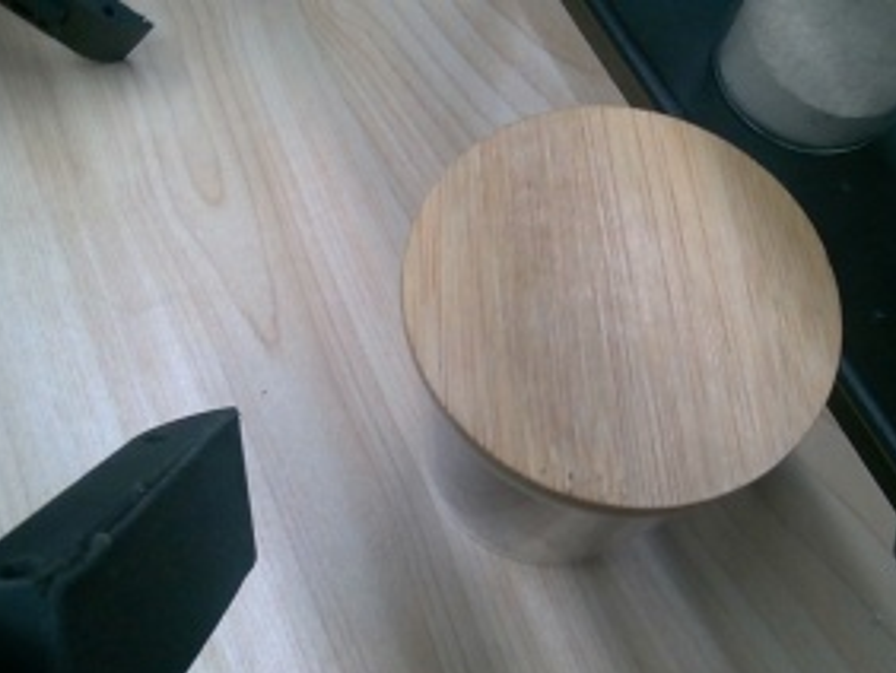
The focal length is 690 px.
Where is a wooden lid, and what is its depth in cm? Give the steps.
Pixel: (621, 306)
Edges: (468, 155), (776, 462)
Size in pixels = √((776 − 468)² + (462 − 155)²) = 435 px
Physical size ≈ 6.6 cm
Depth = focal length × physical size / size in pixels = 690 × 6.6 / 435 = 10.5 cm
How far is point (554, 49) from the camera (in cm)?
22.8
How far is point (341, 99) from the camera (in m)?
0.214
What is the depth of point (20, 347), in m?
0.179
